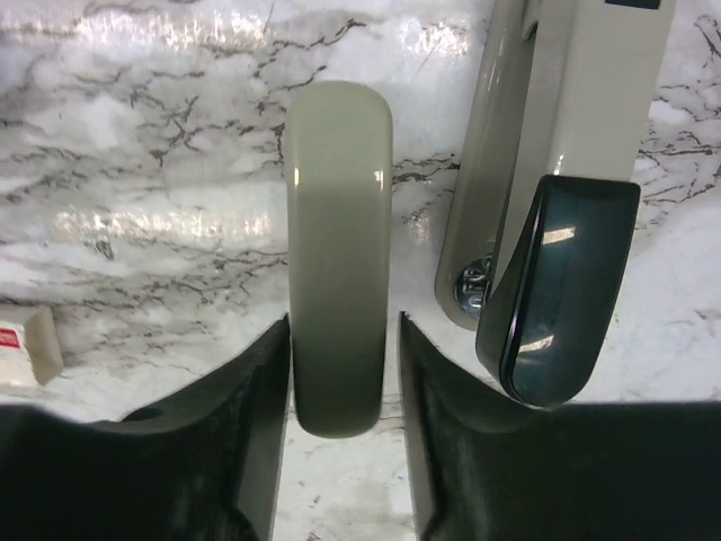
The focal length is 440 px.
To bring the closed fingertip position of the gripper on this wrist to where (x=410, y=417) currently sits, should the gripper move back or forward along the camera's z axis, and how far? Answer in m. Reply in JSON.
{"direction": "back", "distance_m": 0.045}

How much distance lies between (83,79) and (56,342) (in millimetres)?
103

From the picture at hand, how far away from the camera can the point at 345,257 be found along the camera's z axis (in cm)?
11.5

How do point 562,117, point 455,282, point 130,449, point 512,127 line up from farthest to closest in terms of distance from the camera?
point 455,282 > point 512,127 > point 562,117 > point 130,449

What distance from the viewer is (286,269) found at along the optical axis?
0.168 meters

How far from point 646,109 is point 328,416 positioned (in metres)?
0.116

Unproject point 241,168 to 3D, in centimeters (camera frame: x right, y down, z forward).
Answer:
(-4.2, -3.6, 15.1)

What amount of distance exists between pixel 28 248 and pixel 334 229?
4.92 inches

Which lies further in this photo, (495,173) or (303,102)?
(495,173)

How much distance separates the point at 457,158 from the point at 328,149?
0.203ft

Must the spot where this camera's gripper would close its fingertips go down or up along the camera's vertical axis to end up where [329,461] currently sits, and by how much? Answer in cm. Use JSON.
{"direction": "down", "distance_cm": 7.2}

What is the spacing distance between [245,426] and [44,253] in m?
0.128

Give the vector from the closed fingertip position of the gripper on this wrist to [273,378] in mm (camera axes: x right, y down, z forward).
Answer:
(-16, 6, -40)

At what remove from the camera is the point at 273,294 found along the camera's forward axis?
0.173 meters

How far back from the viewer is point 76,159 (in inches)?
5.79

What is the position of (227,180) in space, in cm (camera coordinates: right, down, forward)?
(-4.7, -3.2, 15.2)

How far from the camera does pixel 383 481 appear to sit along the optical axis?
221mm

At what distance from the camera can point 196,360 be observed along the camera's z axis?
0.606ft

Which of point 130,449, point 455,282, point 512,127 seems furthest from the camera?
point 455,282

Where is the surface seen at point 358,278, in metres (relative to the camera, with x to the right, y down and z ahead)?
(-0.001, 0.002, 0.117)

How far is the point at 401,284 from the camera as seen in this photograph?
0.173m

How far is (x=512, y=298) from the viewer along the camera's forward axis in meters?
0.114

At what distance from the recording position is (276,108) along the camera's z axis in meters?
0.143

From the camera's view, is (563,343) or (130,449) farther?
(563,343)

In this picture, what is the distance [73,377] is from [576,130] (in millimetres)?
207

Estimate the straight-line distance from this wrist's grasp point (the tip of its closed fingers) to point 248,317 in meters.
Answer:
0.048

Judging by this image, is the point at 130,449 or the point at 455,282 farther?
the point at 455,282
